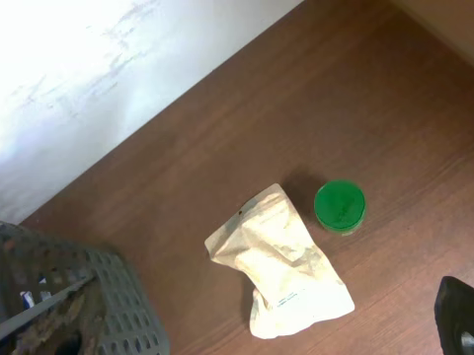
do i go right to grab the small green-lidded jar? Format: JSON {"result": true}
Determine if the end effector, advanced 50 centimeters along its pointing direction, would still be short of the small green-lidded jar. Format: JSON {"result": false}
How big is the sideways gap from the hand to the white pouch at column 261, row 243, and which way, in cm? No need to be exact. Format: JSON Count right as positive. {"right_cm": -2}
